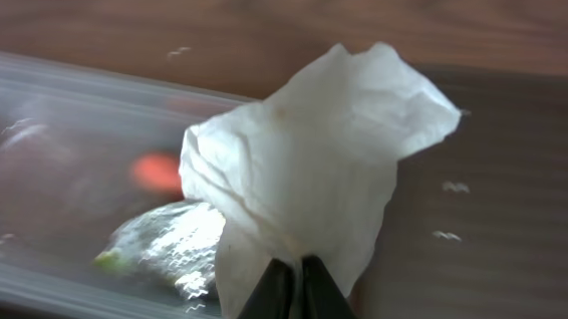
The distance between the lens and the spot at pixel 137,69 is 0.334 meters.
Seen from the camera, the spot at pixel 97,294 lies at a depth of 0.260 meters.
Relative to the camera, the spot at pixel 54,32 sits at a depth of 0.356 meters.
The actual distance between the spot at pixel 402,180 and the spot at pixel 97,294 is close to 0.264 meters.
The spot at pixel 165,107 sits 0.316 meters from the camera.
The z-distance from the camera to the spot at pixel 223,72 is 0.328 meters.
The estimated depth of the spot at pixel 136,181 from the camera is 0.291 meters.
